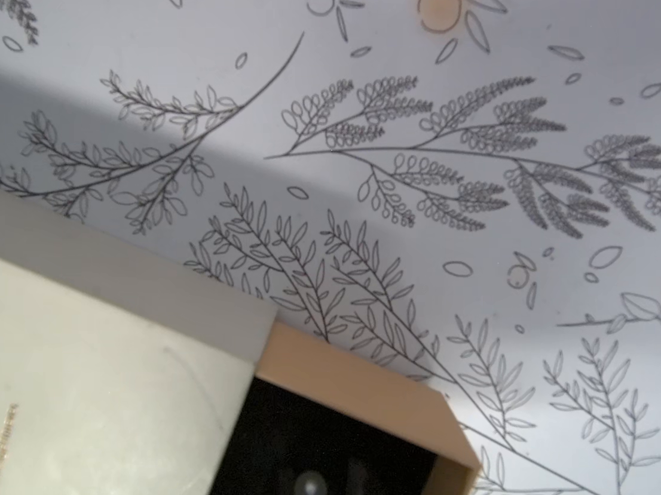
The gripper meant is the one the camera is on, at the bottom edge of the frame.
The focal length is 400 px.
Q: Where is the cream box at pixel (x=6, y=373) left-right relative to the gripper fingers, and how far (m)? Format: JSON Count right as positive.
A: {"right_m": -0.061}
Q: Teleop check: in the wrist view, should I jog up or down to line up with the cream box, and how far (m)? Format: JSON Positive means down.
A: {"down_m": -0.034}
